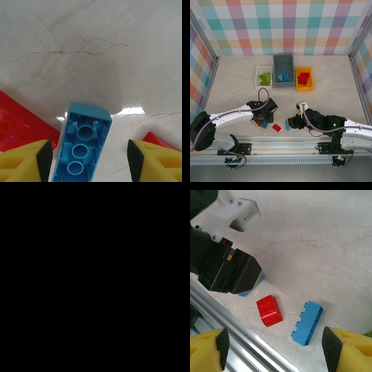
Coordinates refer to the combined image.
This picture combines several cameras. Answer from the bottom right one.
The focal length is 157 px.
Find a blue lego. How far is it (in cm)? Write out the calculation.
Pixel: (307, 323)
Opposite edges: (297, 343), (316, 303)
Size in pixels = sqrt((316 - 297)^2 + (343 - 303)^2) = 44 px
True size ≈ 6.3 cm
Depth = focal length * true size / size in pixels = 157 * 6.3 / 44 = 22.5 cm
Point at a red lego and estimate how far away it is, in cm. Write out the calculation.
Pixel: (270, 310)
Opposite edges: (264, 297), (274, 324)
Size in pixels = sqrt((274 - 264)^2 + (324 - 297)^2) = 29 px
True size ≈ 5.0 cm
Depth = focal length * true size / size in pixels = 157 * 5.0 / 29 = 27.1 cm
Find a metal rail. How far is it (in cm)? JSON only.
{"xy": [247, 340], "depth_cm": 29.1}
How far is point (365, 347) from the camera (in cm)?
6.9
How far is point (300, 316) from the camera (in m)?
0.238
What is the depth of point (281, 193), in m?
0.385
